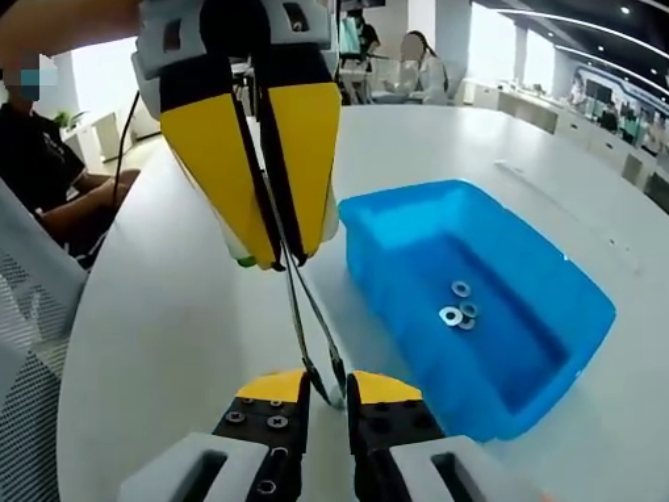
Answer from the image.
Comparing point (x=507, y=247) and point (x=398, y=409), the smaller distance from the camera belongs to point (x=398, y=409).
Comparing point (x=515, y=160) and point (x=413, y=24), the smaller distance from the camera belongs to point (x=515, y=160).
Comparing point (x=337, y=422) and point (x=383, y=325), the smaller distance from the camera belongs to point (x=337, y=422).
From the viewpoint of this photo, point (x=254, y=430) is 0.064 m away.
A string stretched from point (x=337, y=422) to point (x=254, y=430) would measure 0.073 m.
